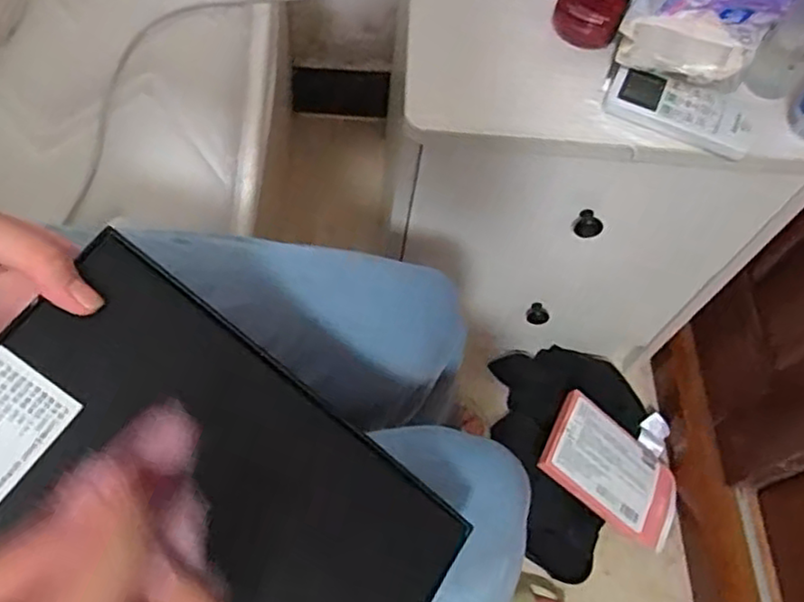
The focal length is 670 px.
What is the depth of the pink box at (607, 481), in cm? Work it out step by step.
Edge pixels: (540, 454), (676, 511)
Physical size across the view ~ 19.1 cm
Size in the image = sqrt((676 - 540)**2 + (511 - 454)**2) = 147 px
Depth = focal length * physical size / size in the image = 670 * 19.1 / 147 = 87.1 cm
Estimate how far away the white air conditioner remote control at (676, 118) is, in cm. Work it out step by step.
Edge pixels: (605, 84), (751, 133)
Physical size across the view ~ 13.1 cm
Size in the image = sqrt((751 - 605)**2 + (133 - 84)**2) = 154 px
Depth = focal length * physical size / size in the image = 670 * 13.1 / 154 = 57.0 cm
